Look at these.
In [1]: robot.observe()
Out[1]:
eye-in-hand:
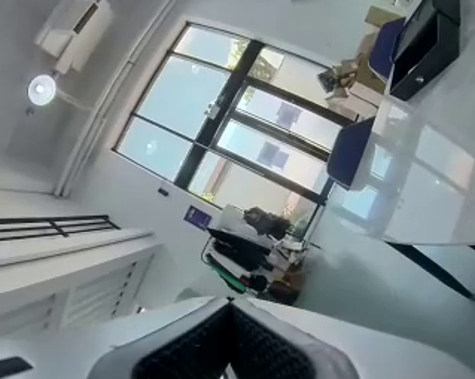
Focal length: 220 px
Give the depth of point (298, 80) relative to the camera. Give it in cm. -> Around 410 centimetres.
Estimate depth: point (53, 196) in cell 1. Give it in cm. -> Around 371 centimetres.
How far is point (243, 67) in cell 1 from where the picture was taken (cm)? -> Around 423 centimetres.
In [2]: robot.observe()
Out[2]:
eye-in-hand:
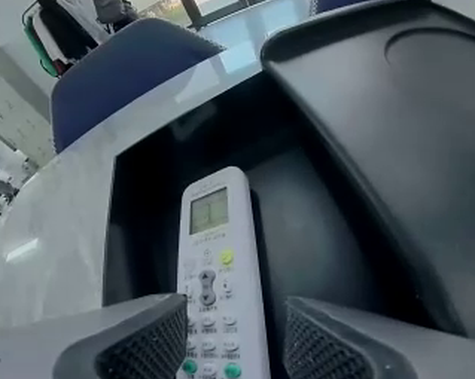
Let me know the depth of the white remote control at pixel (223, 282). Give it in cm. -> Around 10 centimetres.
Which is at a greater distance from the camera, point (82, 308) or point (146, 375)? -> Point (82, 308).
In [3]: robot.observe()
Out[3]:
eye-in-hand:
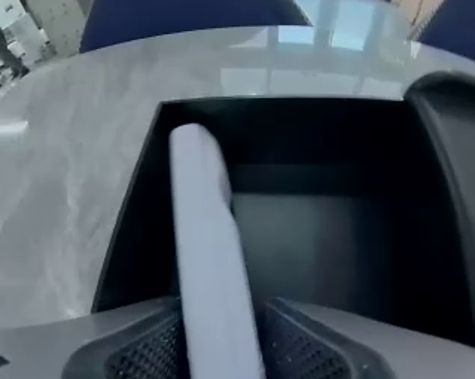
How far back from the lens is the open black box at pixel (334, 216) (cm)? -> Around 12 centimetres.
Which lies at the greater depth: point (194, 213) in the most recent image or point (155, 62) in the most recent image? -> Point (155, 62) in the most recent image.
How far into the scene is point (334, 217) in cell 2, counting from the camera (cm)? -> Around 12 centimetres.
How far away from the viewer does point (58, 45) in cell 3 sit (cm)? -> Around 263 centimetres.
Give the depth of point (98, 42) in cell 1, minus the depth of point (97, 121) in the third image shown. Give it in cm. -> 334 centimetres.
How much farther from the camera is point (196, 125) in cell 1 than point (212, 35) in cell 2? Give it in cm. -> 164 centimetres.
